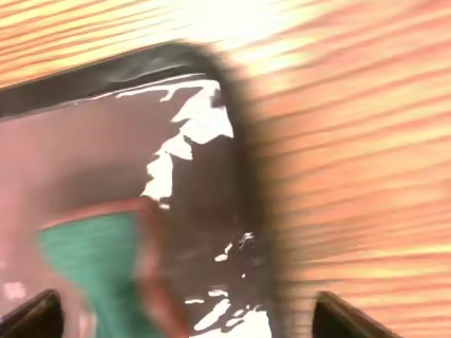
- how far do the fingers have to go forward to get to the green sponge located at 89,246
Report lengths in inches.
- around 3.5 inches
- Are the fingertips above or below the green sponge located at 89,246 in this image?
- below
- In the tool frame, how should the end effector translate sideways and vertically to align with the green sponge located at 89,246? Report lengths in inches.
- left by 2.2 inches, down by 1.7 inches
